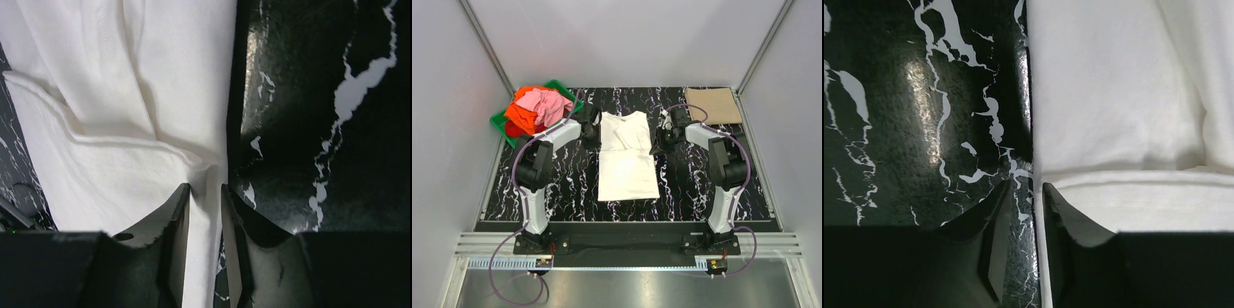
Prompt: What's the distance from my viewpoint to the white cloth at <128, 173>?
[A] 34 cm
[B] 8 cm
[C] 17 cm
Response: C

Prompt: Can you tell how far the point at <167, 51> is from the camera?
[A] 6 cm
[B] 12 cm
Response: B

Prompt: Answer this for the image: the point at <304, 227> closer to the camera than the point at <292, 100>?
[A] Yes
[B] No
Response: B

Prompt: Depth to the point at <123, 32>, please.
[A] 28 cm
[B] 3 cm
[C] 6 cm
[D] 13 cm
Response: D

Prompt: depth of the point at <197, 291>
[A] 100 cm
[B] 46 cm
[C] 21 cm
Response: C

Prompt: Find the distance between the point at <266, 259> and the camera.
[A] 5 cm
[B] 2 cm
Response: A

